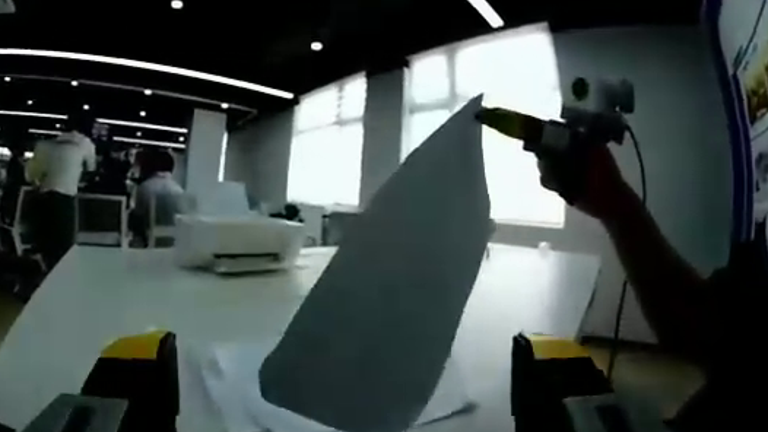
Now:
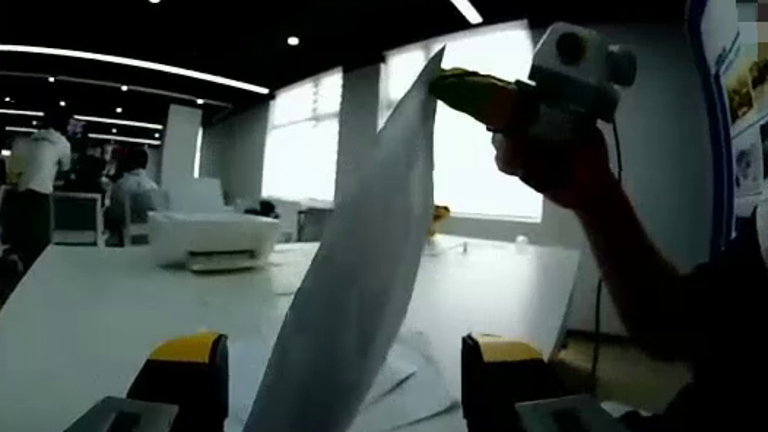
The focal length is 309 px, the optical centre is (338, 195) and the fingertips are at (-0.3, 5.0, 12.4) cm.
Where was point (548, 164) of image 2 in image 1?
[576, 180]
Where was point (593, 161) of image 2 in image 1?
[610, 176]
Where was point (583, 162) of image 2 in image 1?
[601, 177]
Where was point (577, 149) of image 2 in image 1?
[596, 167]
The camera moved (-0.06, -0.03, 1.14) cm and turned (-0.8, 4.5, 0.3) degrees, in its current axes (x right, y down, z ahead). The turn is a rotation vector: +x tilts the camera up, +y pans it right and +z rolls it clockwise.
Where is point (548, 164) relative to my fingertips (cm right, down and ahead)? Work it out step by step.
Match in image 1: (576, 180)
Lens distortion: too large to triangulate
Estimated depth: about 20.6 cm
Right of the camera: about 16.9 cm
Down from the camera: about -2.5 cm
Offset = (right, down, depth) - fingertips = (16.9, -2.5, 20.6) - (-0.3, 5.0, 12.4) = (17.2, -7.5, 8.2) cm
Between the fingers? no
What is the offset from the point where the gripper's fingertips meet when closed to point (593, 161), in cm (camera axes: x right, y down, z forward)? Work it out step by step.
Match in image 1: (610, 176)
Lens distortion: too large to triangulate
Estimated depth: about 19.1 cm
Right of the camera: about 21.4 cm
Down from the camera: about -2.9 cm
Offset = (right, down, depth) - fingertips = (21.4, -2.9, 19.1) - (-0.3, 5.0, 12.4) = (21.7, -7.9, 6.7) cm
Between the fingers? no
